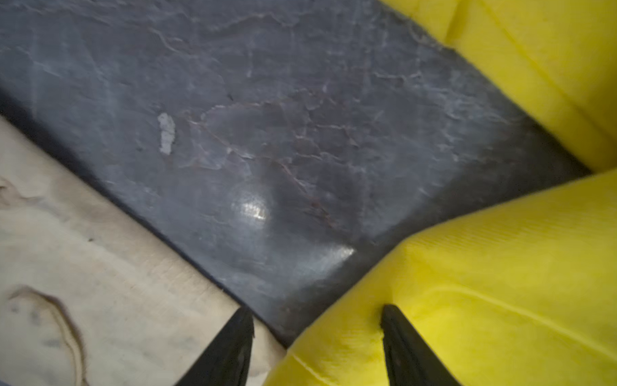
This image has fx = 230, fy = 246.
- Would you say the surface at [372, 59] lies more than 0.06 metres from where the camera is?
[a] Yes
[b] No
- a
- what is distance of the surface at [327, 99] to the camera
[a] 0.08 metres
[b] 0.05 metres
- a
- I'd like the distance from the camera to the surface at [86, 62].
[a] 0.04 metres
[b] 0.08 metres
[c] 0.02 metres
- b
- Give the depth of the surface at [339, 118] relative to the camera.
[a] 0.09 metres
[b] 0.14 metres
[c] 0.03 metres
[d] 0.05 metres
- a
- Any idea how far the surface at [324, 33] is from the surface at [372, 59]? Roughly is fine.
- 0.02 metres.
